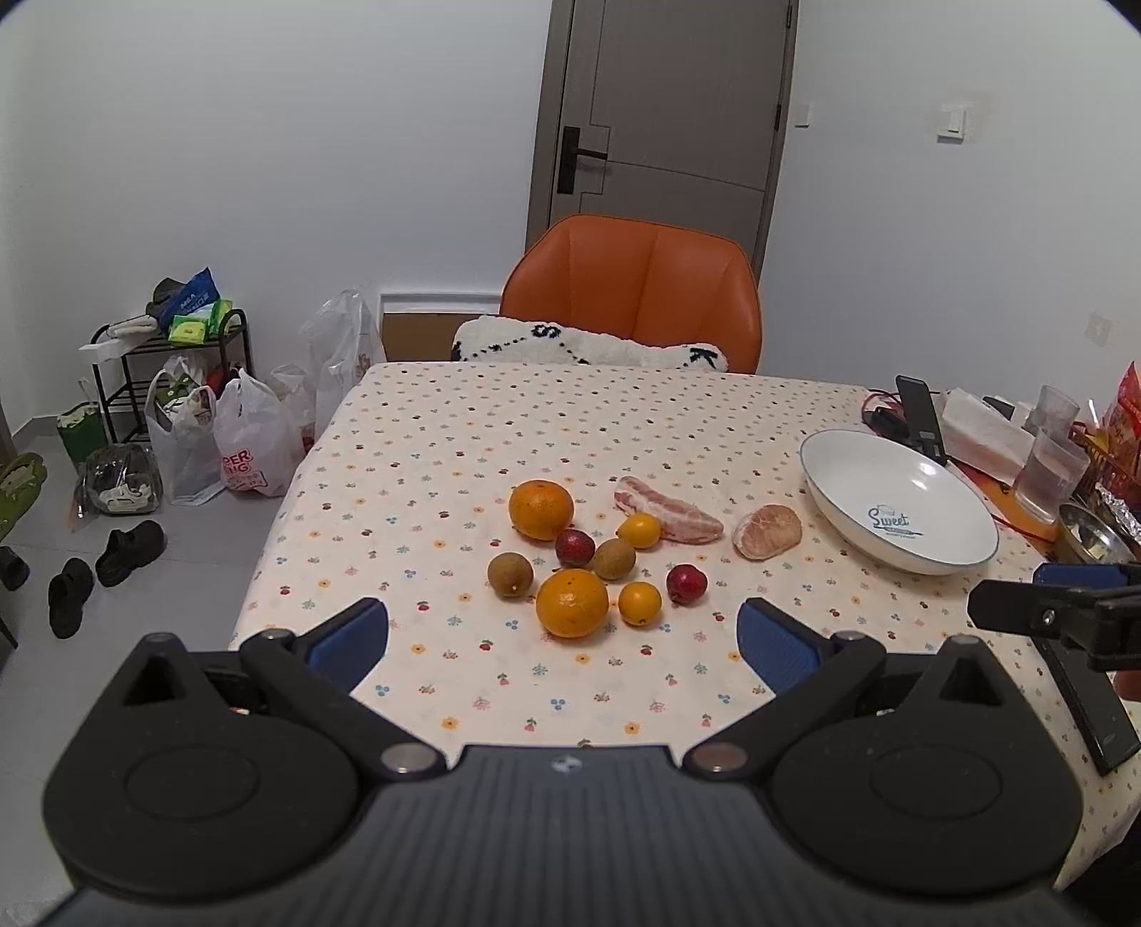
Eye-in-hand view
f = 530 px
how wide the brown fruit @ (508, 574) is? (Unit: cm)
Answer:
2.6
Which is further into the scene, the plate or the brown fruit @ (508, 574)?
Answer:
plate
